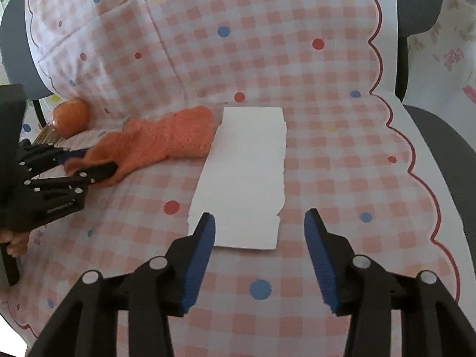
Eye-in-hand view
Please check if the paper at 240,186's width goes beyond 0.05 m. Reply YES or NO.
YES
